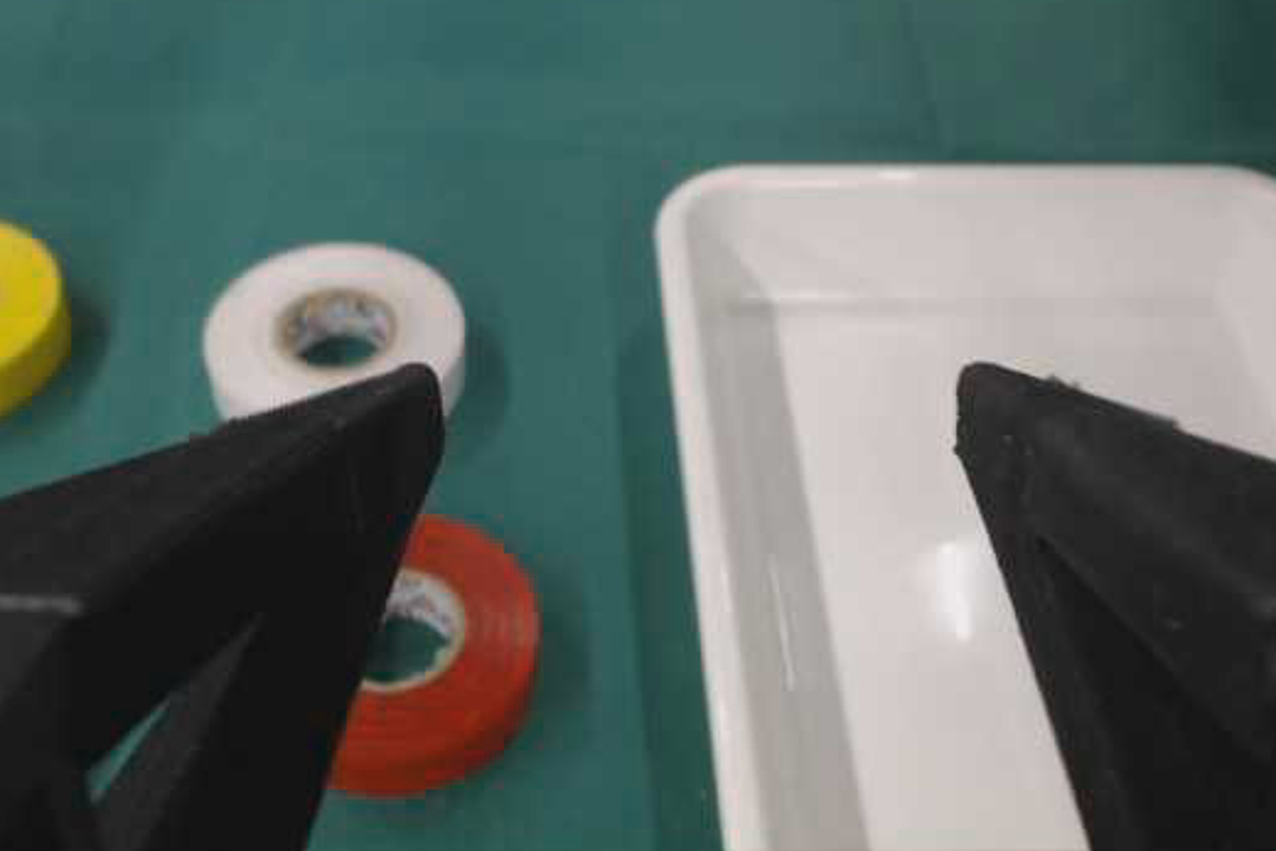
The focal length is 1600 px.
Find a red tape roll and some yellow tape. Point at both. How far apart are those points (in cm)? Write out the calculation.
Red tape roll: at (421, 734), depth ~ 38.2 cm
Yellow tape: at (11, 335), depth ~ 46.0 cm
Gap across the image ~ 16.4 cm
Depth gap = 46.0 - 38.2 = 7.8 cm
Total distance = sqrt(gap across the image**2 + depth gap**2) = sqrt(16.4**2 + 7.8**2) = 18.2 cm
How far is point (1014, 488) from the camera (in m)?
0.138
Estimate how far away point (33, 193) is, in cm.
52.7
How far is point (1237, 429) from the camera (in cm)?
50.5
